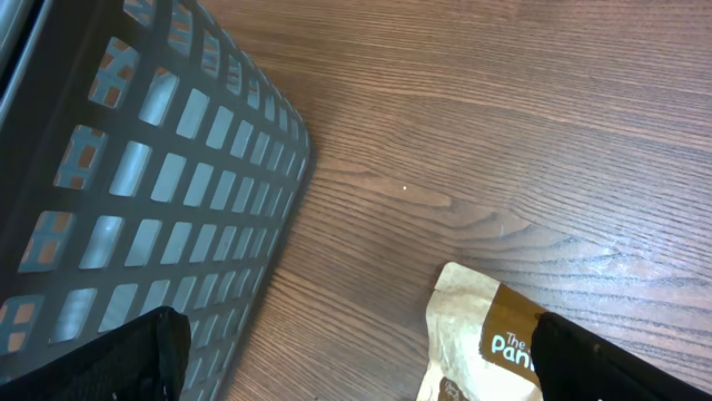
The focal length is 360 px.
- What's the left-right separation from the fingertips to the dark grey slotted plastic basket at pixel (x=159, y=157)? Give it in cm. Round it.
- Left 10 cm
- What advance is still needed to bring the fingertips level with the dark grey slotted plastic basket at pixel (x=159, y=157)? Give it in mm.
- About 97 mm
